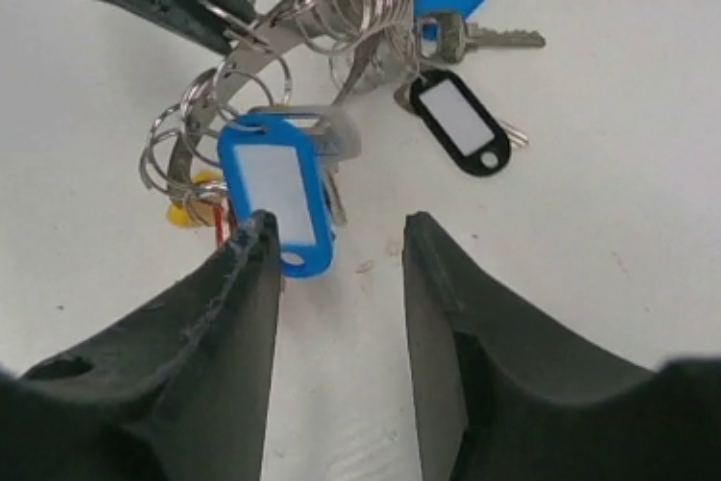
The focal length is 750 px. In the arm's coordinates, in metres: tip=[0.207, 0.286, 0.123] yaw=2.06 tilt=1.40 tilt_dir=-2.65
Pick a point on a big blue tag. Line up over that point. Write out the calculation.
Big blue tag: pixel (275, 185)
Spot straight below the gripper: (351, 360)
Gap right in the image ≈ -0.014 m
Gap up in the image ≈ 0.013 m
Image right, in the arm's axes = (cos(yaw), sin(yaw)) = (cos(2.06), sin(2.06)) = (-0.470, 0.883)
Image up, in the arm's axes = (-sin(yaw), cos(yaw)) = (-0.883, -0.470)
Move = gap right · image right + gap up · image up = -0.014 · (-0.470, 0.883) + 0.013 · (-0.883, -0.470) = (-0.005, -0.018) m
New position = tip + move = (0.207, 0.286) + (-0.005, -0.018) = (0.202, 0.268) m
Distance to move = √((-0.005)² + (-0.018)²) = 0.019 m
Lined up before moving (within 0.02 m)? 0.019 < 0.02, so yes
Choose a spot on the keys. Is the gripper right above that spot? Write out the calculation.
Keys: pixel (458, 116)
Spot straight below the gripper: (351, 360)
Gap right in the image ≈ 0.041 m
Gap up in the image ≈ 0.089 m
Image right, in the arm's axes = (cos(yaw), sin(yaw)) = (cos(2.06), sin(2.06)) = (-0.470, 0.883)
Image up, in the arm's axes = (-sin(yaw), cos(yaw)) = (-0.883, -0.470)
Move = gap right · image right + gap up · image up = 0.041 · (-0.470, 0.883) + 0.089 · (-0.883, -0.470) = (-0.098, -0.006) m
New position = tip + move = (0.207, 0.286) + (-0.098, -0.006) = (0.109, 0.280) m
Distance to move = √((-0.098)² + (-0.006)²) = 0.098 m
Lined up (within 0.02 m)? 0.098 ≥ 0.02, so no
